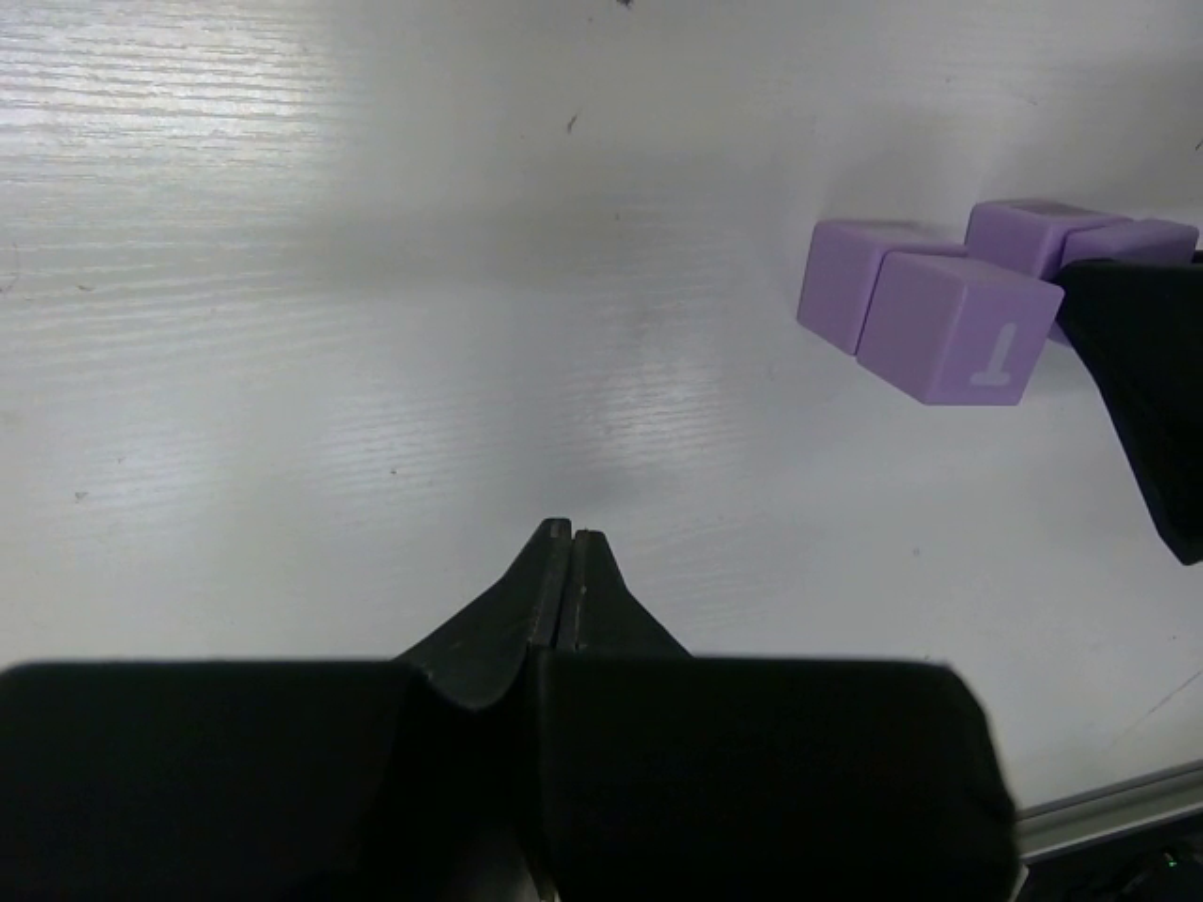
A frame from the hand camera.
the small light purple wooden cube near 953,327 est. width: 1.5 in.
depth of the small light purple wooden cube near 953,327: 6.5 in.
